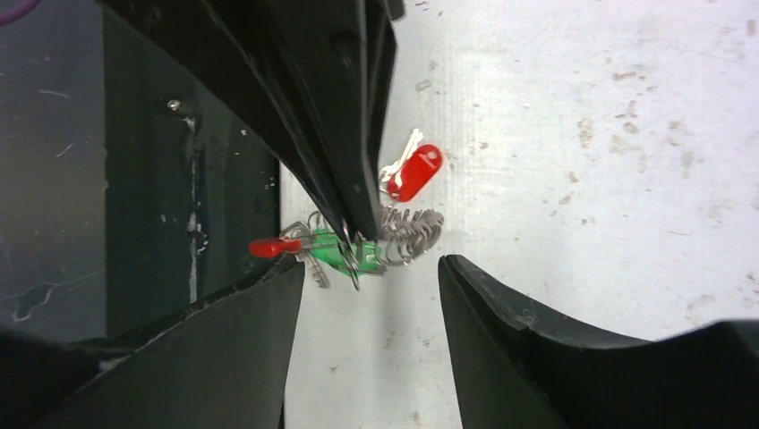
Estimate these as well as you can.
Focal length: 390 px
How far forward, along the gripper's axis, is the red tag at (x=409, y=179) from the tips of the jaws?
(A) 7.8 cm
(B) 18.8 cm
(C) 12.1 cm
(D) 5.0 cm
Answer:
C
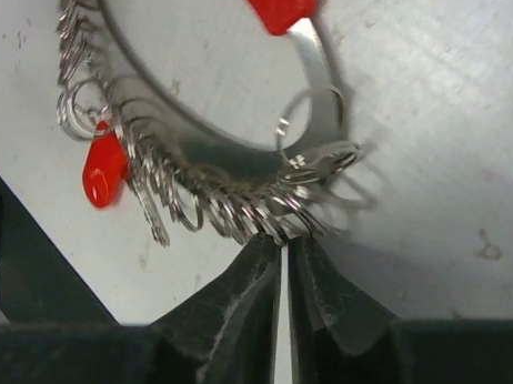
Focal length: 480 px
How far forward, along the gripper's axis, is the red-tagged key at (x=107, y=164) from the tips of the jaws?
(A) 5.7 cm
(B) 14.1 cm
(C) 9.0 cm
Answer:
A
